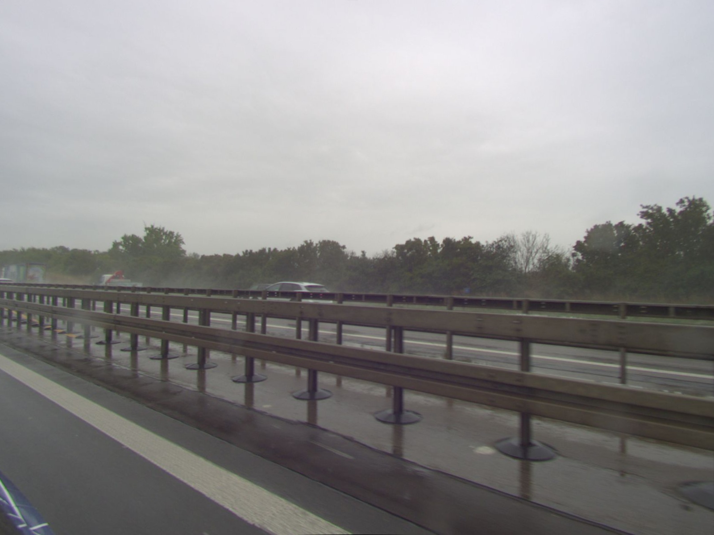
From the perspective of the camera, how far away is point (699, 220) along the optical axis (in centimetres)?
2282

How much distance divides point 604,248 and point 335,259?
820 inches

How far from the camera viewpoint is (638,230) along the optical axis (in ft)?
88.4

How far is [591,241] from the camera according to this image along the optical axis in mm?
26570

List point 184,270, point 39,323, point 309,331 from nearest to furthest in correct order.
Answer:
point 309,331, point 39,323, point 184,270

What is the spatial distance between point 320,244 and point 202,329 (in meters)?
31.6

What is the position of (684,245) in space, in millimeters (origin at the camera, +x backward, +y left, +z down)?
(-25671, -18862, -1221)

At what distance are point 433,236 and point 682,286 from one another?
15275 millimetres

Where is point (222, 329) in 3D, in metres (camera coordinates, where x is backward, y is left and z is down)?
(-12.89, 3.89, 1.75)

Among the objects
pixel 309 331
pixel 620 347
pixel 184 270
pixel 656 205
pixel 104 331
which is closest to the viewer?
pixel 620 347

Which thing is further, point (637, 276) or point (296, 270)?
point (296, 270)

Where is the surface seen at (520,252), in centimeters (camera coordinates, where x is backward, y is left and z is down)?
(-3074, -1125, -102)

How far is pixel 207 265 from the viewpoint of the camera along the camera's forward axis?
54.1 metres

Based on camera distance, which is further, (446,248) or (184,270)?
(184,270)

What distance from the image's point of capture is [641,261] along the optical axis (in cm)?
2548

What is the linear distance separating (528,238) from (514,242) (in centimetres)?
178

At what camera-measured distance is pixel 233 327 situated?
13.6 meters

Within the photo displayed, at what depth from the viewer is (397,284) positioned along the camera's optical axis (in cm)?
3464

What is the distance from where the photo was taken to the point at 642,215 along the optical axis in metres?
24.7

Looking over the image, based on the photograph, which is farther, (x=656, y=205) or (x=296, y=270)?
(x=296, y=270)

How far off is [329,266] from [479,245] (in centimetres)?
1457

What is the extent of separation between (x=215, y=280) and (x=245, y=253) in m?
6.44

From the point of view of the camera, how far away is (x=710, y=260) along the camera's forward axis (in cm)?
2283
